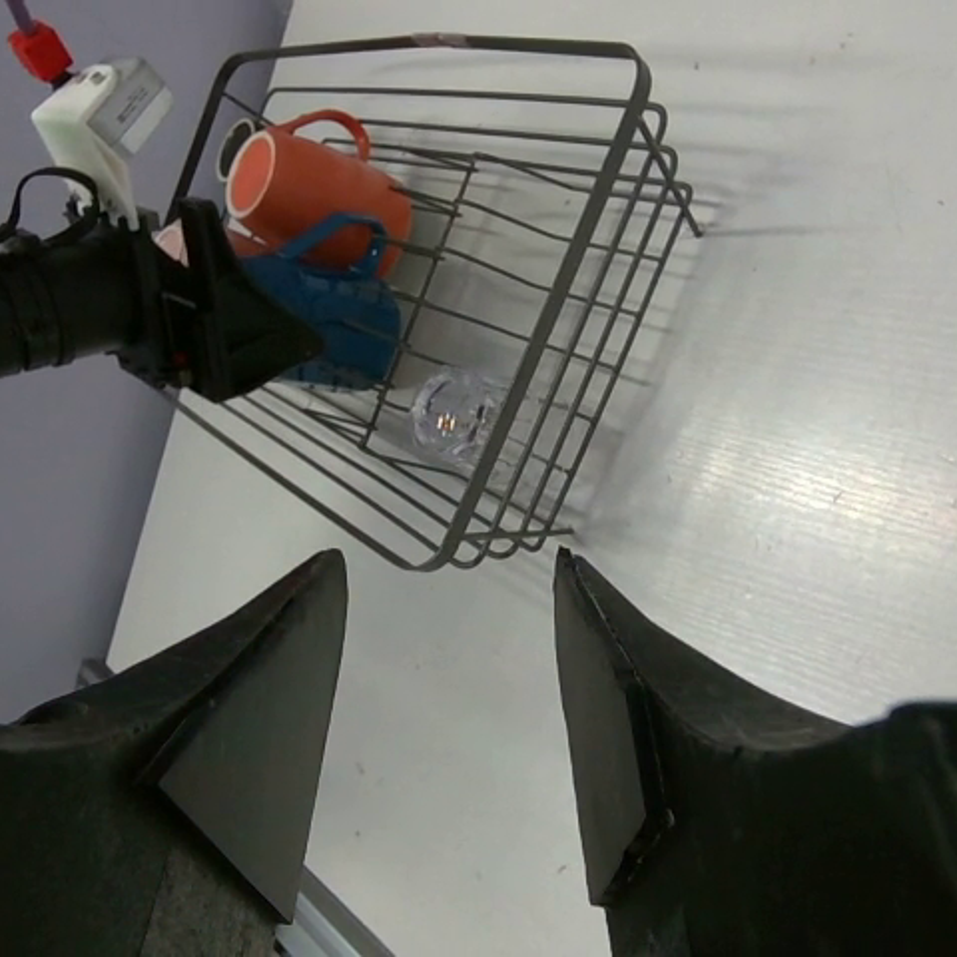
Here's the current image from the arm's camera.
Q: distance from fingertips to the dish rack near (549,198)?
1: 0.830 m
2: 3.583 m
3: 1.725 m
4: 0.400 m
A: 4
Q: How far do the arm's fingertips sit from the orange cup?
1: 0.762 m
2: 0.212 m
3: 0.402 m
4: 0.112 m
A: 3
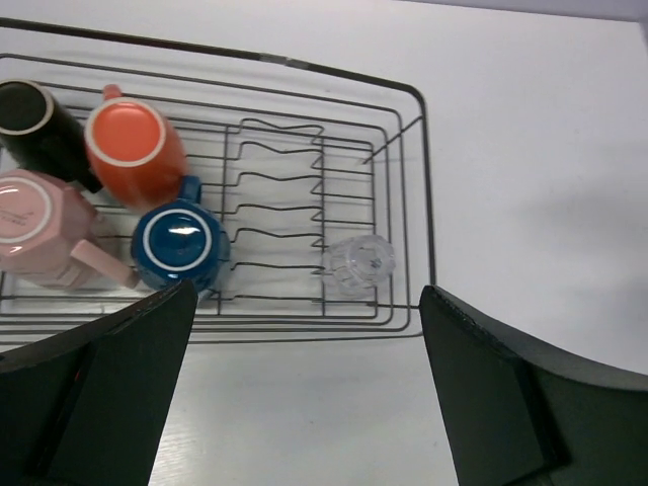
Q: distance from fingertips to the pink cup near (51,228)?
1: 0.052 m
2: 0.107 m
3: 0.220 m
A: 3
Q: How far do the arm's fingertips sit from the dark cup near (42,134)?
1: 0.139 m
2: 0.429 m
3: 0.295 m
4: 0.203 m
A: 3
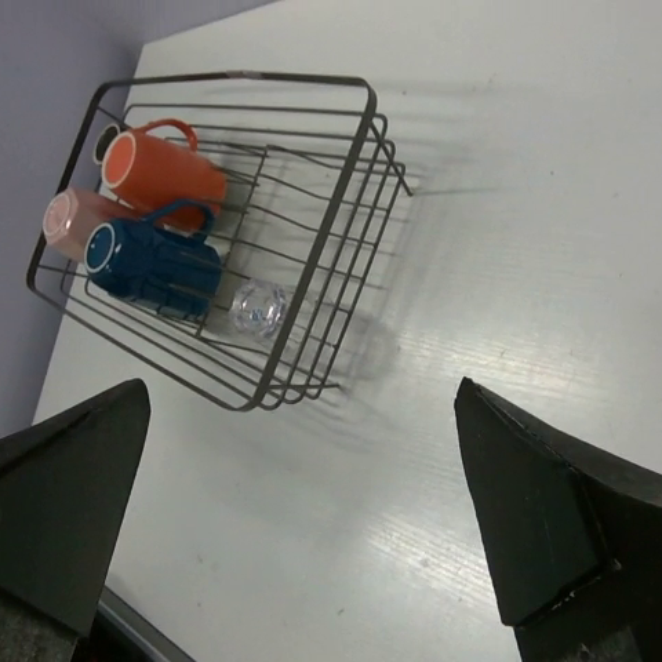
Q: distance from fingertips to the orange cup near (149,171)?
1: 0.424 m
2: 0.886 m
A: 1
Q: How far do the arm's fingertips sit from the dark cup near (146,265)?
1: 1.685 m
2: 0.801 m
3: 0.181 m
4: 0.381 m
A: 4
